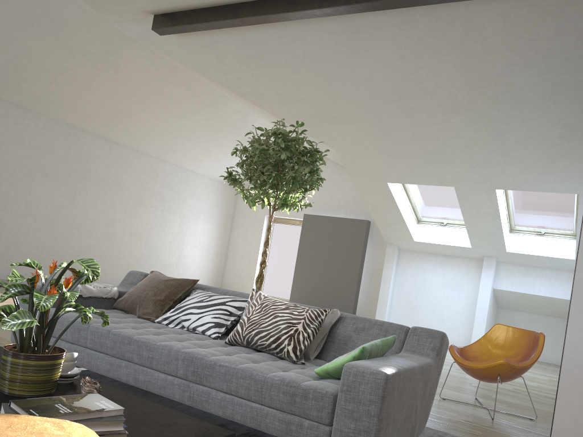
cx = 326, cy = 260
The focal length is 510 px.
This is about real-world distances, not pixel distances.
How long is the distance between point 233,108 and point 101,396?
831 cm

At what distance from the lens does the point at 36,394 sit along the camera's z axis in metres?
1.68

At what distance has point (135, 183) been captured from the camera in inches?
400

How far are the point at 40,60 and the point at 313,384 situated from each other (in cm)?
708

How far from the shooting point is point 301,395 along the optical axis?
2.20 m

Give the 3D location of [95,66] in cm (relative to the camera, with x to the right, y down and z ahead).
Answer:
(-338, -283, 739)

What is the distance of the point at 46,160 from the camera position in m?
8.50

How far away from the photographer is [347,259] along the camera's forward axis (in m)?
11.0

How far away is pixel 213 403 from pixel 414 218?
722 centimetres

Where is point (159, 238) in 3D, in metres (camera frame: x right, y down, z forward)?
(-3.60, -0.47, 10.87)

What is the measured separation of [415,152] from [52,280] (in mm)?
5740

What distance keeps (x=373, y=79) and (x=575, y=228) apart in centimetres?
422

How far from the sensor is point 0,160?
785 cm

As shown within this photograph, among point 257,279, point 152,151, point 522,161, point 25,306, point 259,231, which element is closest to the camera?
point 25,306

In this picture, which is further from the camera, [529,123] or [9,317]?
[529,123]

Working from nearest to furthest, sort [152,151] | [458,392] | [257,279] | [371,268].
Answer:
1. [257,279]
2. [458,392]
3. [152,151]
4. [371,268]

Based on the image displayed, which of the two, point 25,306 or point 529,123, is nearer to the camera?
point 25,306

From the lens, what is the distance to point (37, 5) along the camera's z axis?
6114 millimetres

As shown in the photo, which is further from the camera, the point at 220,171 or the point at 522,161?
the point at 220,171

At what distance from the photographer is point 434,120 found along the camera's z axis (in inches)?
245

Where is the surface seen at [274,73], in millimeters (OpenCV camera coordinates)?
(-656, -2368, 6404)

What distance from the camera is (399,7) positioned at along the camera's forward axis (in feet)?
15.5

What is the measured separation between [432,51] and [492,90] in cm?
80
